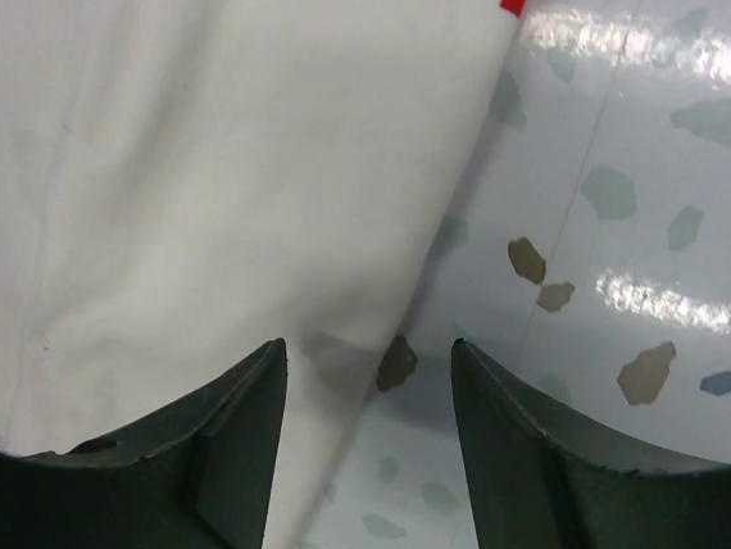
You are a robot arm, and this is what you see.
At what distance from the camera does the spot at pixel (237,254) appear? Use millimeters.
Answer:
164 mm
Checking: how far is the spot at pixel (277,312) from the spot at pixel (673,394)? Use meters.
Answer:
0.120 m
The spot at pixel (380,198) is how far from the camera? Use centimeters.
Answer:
14.5 cm
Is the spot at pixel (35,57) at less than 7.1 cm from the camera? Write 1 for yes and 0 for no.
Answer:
0
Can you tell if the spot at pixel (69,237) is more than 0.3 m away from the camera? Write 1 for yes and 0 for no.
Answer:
0
